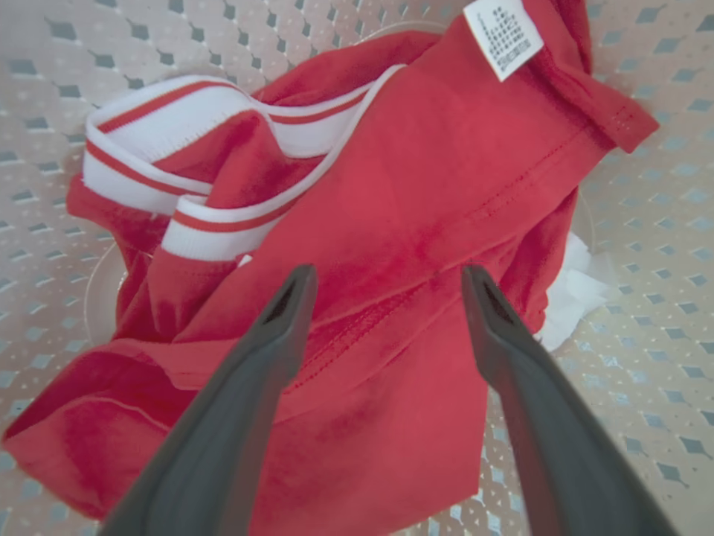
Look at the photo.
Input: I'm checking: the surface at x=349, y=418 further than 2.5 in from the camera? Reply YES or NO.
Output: YES
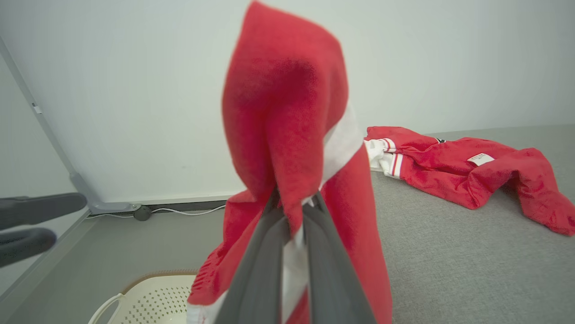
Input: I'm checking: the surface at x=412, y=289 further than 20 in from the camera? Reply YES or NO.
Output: NO
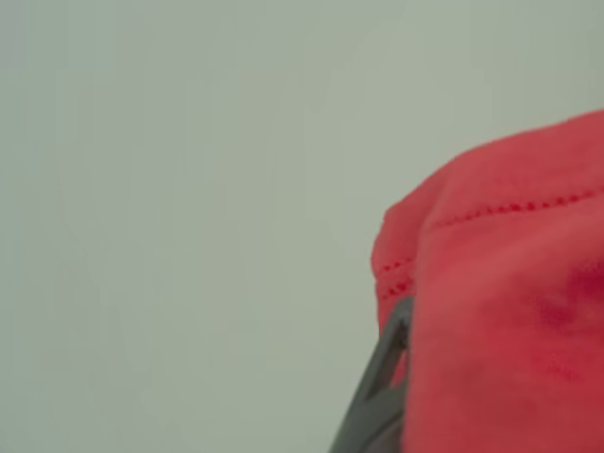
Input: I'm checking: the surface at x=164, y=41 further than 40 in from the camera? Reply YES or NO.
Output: NO
